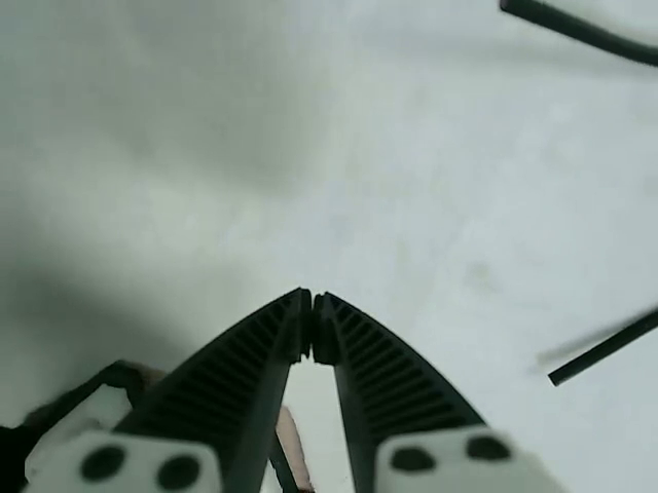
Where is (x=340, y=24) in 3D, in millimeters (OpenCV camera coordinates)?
(5, -62, 134)

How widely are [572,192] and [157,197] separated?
0.136m

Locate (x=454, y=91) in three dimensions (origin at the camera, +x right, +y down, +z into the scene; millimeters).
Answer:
(39, -44, 140)

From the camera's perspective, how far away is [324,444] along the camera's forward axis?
207 millimetres

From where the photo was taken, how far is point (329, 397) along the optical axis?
0.195m

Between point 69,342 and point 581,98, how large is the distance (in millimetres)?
202

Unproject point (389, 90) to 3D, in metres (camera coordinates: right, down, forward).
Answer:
(0.020, -0.045, 0.140)

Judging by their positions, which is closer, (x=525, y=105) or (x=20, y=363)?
(x=525, y=105)

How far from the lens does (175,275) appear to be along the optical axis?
0.563ft

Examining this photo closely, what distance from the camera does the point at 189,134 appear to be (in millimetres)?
148

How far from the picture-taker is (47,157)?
0.154 metres

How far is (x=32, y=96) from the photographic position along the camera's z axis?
146mm

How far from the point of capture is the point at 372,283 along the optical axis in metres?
0.169

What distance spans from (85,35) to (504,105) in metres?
0.126

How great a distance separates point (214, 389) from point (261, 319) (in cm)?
2.6

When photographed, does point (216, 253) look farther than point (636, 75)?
Yes

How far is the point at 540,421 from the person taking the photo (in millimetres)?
195

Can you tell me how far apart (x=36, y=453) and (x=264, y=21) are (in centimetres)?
18.9

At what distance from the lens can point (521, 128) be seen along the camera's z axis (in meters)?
0.143
